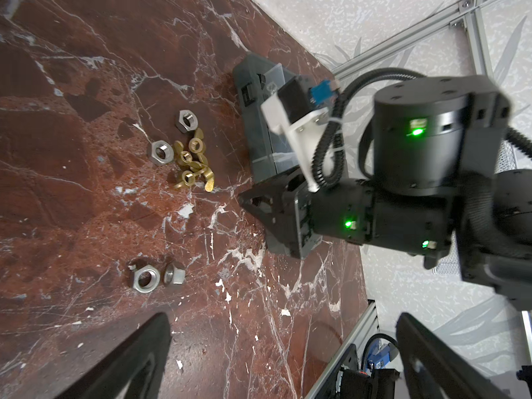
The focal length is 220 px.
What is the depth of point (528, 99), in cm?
51.9
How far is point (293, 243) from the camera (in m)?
0.213
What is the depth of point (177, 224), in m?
0.262
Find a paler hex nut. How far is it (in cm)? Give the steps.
Location: (159, 150)
Opposite edges: (148, 156), (172, 148)
Apparent span = sqrt((172 - 148)^2 + (156 - 148)^2) = 25 px
Physical span: about 2.7 cm
Depth = focal length * physical span / apparent span = 220 * 2.7 / 25 = 23.8 cm
